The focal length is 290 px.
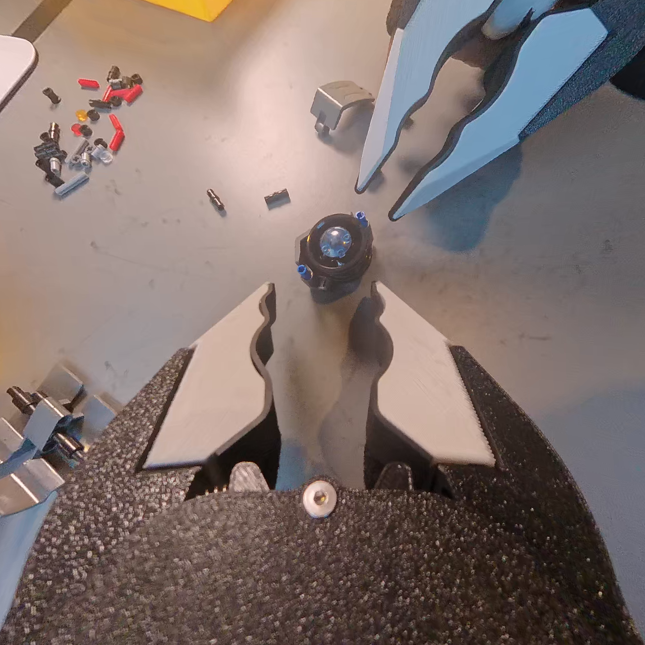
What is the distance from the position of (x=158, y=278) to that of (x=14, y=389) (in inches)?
3.64

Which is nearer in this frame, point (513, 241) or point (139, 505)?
point (139, 505)

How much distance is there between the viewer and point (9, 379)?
17.6 cm

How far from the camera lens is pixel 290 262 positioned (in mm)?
179

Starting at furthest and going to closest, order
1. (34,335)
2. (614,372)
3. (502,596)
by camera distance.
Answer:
1. (34,335)
2. (614,372)
3. (502,596)

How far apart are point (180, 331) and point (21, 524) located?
0.398 ft

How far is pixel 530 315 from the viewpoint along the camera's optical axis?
6.12 inches

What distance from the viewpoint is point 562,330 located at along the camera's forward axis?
152 millimetres

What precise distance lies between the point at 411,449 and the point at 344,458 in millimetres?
90

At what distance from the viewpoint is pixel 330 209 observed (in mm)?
186

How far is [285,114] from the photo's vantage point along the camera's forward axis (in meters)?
0.211

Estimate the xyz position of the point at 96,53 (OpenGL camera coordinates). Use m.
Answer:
(-0.193, 0.231, -0.248)

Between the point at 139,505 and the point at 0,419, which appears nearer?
the point at 139,505

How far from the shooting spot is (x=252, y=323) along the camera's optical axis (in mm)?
105

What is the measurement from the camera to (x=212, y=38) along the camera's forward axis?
24.0 cm

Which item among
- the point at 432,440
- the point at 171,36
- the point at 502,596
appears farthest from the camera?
the point at 171,36

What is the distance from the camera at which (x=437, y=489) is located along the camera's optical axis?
0.065 metres

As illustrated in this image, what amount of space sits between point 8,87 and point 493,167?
1.266 ft

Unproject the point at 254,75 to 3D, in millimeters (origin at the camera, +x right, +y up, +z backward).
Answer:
(-53, 194, -224)

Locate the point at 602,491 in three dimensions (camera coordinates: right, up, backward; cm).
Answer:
(12.9, -7.7, -13.1)

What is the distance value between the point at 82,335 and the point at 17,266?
76 mm

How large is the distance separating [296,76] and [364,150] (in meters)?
0.134

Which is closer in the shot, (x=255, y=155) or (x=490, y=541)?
(x=490, y=541)
